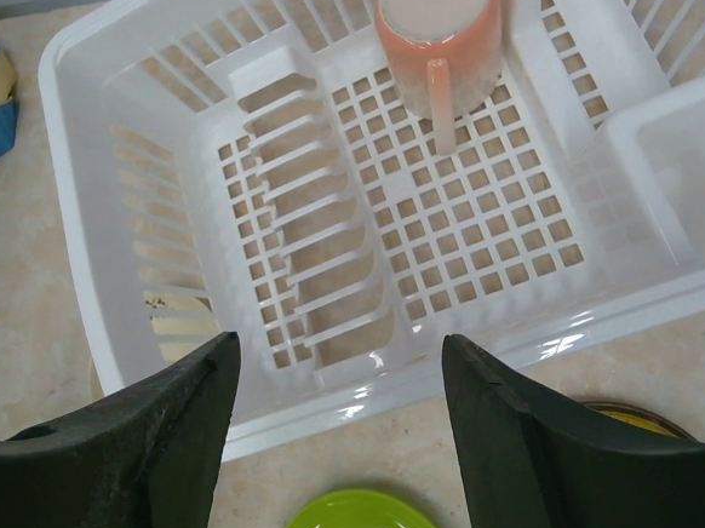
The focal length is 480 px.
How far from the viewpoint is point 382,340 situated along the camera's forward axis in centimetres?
36.4

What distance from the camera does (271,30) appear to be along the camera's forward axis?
37.4 cm

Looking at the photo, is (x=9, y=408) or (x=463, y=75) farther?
(x=9, y=408)

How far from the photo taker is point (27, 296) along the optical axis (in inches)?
19.59

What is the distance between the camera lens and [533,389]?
9.8 centimetres

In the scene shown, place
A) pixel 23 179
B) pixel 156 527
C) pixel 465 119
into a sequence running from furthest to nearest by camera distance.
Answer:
1. pixel 23 179
2. pixel 465 119
3. pixel 156 527

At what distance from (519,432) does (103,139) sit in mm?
360

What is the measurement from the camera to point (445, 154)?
0.36 m

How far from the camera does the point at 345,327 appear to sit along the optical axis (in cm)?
34.4

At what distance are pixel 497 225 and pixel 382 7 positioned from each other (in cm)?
17.6

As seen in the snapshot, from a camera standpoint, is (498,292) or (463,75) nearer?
(463,75)

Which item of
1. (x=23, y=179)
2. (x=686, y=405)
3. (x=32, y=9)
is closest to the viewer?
(x=686, y=405)

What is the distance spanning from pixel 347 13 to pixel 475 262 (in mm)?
221

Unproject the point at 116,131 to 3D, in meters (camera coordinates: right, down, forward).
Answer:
(-0.191, -0.108, 0.386)

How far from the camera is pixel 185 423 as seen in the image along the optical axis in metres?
0.10

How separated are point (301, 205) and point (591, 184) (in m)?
0.22

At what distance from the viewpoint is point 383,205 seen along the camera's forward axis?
39.0cm

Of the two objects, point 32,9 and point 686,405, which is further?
point 32,9

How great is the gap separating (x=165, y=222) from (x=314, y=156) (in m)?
0.14

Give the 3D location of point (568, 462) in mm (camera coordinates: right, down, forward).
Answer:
(30, 28, 65)

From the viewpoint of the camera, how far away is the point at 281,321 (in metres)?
0.40

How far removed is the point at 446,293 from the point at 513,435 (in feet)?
0.94

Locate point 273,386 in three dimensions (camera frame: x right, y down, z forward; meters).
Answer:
(-0.066, 0.102, 0.393)
